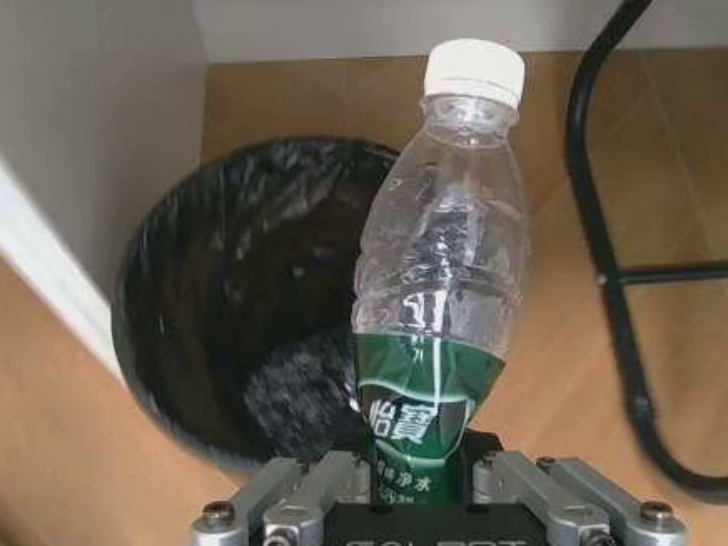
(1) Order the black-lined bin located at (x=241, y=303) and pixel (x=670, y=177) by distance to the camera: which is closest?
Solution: black-lined bin located at (x=241, y=303)
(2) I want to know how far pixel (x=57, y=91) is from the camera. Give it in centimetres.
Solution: 42.9
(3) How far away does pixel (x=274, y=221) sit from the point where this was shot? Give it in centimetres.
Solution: 53.9
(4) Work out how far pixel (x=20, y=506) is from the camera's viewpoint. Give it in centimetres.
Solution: 64.6
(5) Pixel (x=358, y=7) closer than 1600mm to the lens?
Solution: yes
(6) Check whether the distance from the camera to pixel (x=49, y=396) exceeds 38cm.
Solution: yes
